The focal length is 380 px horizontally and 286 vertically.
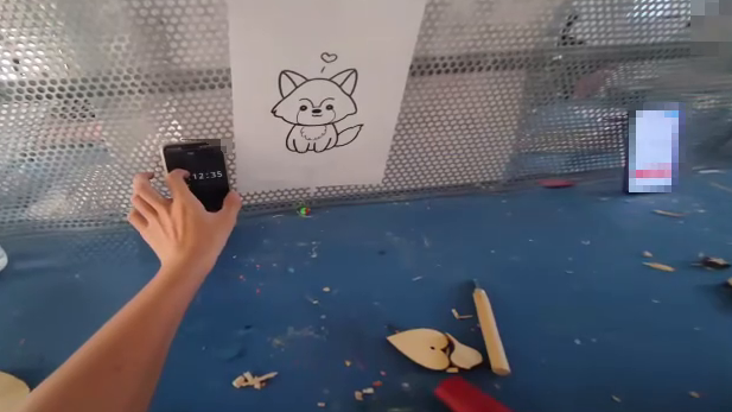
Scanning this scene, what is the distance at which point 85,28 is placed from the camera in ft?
1.26

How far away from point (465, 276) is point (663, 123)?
1.668ft

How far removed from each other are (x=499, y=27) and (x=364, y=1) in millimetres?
175

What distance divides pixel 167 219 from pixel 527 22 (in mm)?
512

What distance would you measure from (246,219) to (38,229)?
0.30 metres

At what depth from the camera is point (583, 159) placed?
770 mm

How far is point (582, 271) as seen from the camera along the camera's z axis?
0.50 metres

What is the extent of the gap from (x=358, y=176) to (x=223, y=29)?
0.986ft

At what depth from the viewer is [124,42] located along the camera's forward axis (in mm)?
391

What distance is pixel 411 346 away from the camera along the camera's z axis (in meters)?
0.35

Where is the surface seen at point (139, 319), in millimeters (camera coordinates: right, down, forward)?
(-152, 104, 227)

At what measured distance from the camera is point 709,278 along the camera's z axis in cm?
51.5

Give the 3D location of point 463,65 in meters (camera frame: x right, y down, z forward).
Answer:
(0.109, -0.227, 0.506)

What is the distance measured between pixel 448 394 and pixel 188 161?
388 mm

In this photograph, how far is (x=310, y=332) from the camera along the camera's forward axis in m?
0.34

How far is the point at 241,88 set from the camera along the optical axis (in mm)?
402

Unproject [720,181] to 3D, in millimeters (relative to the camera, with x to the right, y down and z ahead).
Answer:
(549, -57, 808)

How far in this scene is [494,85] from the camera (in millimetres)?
552
